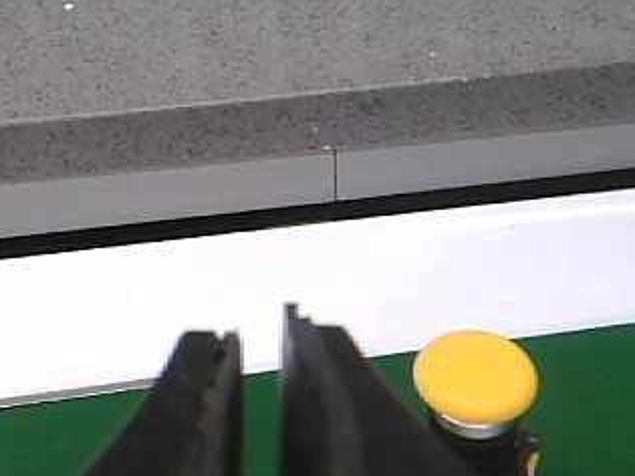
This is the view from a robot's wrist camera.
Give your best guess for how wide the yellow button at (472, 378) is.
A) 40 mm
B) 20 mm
A) 40 mm
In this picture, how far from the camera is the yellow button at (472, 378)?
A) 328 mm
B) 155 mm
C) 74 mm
A) 328 mm
